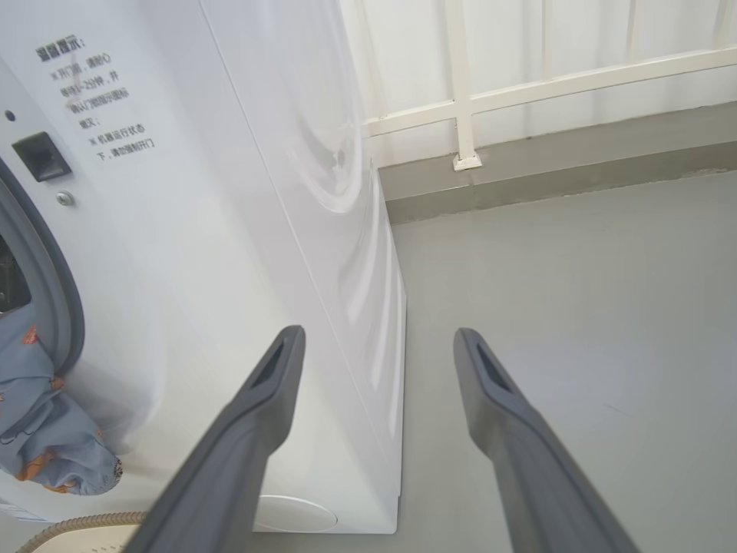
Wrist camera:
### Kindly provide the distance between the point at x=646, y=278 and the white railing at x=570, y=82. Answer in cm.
49.2 cm

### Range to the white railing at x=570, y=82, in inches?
33.6 in

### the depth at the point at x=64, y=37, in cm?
13.8 cm

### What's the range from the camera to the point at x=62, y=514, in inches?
17.0 in

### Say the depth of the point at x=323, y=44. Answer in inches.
14.6 in

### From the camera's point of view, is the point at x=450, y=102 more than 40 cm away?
Yes

